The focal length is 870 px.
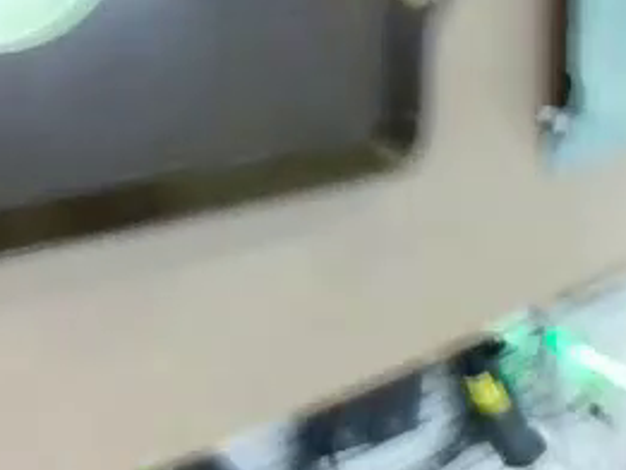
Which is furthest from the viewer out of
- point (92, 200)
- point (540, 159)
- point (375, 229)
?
point (540, 159)

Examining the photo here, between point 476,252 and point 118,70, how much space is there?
302 mm

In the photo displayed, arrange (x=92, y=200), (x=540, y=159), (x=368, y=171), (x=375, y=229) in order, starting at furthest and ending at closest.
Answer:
(x=540, y=159)
(x=375, y=229)
(x=368, y=171)
(x=92, y=200)

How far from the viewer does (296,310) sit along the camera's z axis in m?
0.524

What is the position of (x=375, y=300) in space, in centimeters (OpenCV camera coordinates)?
(4.0, 4.3, 56.0)

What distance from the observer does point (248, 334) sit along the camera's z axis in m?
0.506

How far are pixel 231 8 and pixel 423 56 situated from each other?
12.4 centimetres

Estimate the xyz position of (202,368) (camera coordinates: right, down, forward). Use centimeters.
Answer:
(-6.3, 7.6, 49.3)

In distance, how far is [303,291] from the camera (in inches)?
20.60

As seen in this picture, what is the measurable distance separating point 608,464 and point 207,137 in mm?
875

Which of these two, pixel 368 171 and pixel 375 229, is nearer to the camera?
pixel 368 171

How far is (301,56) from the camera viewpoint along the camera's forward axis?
471mm

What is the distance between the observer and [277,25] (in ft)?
1.496

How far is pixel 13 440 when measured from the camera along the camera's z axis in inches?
16.97

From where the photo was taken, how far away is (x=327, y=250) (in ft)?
1.720

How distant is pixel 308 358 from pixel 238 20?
21.5cm

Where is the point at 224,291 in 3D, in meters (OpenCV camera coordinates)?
(-0.050, 0.032, 0.488)

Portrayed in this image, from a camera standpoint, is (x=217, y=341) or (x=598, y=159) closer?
(x=217, y=341)

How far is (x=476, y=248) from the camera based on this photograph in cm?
60.7

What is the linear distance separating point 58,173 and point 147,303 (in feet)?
0.298

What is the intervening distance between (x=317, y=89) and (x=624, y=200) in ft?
1.150

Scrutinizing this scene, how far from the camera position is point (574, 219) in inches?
26.35
